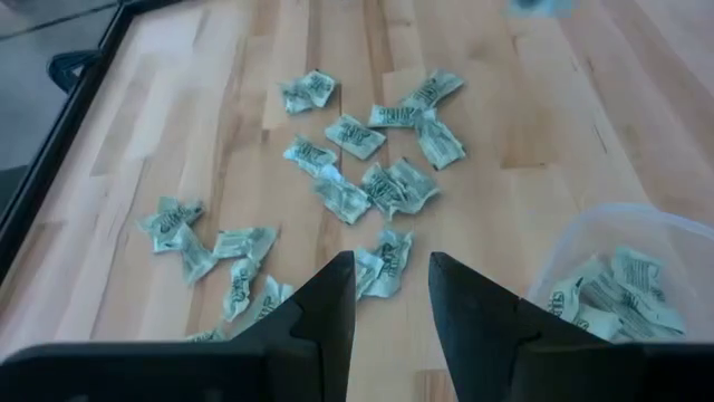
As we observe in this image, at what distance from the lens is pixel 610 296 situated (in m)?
0.218

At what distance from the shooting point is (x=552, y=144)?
28.7cm

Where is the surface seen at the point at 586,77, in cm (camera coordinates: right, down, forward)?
(19.6, -11.0, 31.1)

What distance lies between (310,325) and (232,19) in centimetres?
55.3

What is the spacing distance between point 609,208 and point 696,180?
0.195 feet

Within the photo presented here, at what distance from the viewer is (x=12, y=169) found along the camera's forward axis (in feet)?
6.117

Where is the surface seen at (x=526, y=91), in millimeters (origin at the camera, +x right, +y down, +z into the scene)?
(147, -101, 319)

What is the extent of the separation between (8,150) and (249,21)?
2.315 metres

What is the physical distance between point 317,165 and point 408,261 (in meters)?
0.124

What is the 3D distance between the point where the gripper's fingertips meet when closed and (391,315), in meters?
0.154

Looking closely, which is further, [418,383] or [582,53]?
[582,53]

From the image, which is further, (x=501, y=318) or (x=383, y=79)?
(x=383, y=79)

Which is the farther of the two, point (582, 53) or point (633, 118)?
point (582, 53)

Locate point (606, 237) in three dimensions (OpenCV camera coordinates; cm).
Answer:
(16.6, 2.2, 24.2)

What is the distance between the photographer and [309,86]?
0.385 meters

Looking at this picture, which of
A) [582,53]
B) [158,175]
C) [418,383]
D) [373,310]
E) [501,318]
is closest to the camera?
[501,318]

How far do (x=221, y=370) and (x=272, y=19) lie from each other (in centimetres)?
52.8

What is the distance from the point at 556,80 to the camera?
1.038ft

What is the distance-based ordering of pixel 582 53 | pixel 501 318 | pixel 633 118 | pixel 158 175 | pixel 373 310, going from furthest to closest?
pixel 158 175 → pixel 582 53 → pixel 633 118 → pixel 373 310 → pixel 501 318

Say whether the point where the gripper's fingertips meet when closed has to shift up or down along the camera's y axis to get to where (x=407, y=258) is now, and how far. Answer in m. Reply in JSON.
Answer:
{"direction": "down", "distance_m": 0.021}

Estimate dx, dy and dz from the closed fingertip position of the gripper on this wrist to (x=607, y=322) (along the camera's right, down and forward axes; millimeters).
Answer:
(128, 47, 90)

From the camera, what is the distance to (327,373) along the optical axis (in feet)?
0.211

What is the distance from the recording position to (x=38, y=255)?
36.9 centimetres

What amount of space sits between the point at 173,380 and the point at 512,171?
28.8cm

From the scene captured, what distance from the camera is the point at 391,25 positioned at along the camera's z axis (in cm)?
41.3

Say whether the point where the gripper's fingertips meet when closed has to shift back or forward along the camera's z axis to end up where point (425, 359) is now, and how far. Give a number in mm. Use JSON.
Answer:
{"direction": "forward", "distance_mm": 123}

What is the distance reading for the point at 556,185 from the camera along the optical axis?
0.269 m
